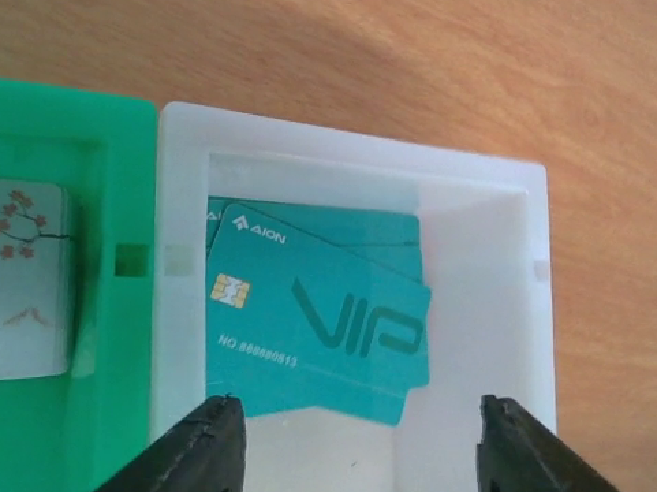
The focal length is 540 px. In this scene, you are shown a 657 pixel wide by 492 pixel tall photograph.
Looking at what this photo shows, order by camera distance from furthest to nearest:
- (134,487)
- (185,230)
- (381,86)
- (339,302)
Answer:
(381,86)
(339,302)
(185,230)
(134,487)

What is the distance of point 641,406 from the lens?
0.991 ft

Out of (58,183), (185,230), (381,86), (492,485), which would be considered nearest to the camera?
(492,485)

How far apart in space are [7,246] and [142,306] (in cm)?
6.0

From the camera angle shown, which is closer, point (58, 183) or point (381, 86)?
point (58, 183)

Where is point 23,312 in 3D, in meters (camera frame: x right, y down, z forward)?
(-0.082, 0.018, 0.149)

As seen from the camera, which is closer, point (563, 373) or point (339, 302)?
point (339, 302)

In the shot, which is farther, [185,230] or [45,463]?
[45,463]

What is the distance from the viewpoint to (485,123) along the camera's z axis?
266 millimetres

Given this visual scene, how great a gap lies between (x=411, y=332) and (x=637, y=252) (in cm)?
19.5

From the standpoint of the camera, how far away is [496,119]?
270 millimetres

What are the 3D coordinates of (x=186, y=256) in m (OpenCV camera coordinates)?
(-0.031, 0.002, 0.118)

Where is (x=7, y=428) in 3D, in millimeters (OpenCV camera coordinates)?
(-95, 54, 164)

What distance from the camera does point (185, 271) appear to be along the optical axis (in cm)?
11.7

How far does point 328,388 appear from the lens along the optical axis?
18.3 centimetres

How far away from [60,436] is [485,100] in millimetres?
232

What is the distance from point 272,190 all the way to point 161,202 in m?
0.053

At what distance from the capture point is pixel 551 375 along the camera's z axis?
16.5 centimetres

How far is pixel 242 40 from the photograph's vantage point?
0.697 feet

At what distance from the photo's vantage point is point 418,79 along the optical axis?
0.819 feet

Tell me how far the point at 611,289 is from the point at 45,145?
29.3 cm

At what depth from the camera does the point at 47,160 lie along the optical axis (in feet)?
0.419

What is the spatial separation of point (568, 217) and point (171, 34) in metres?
0.220
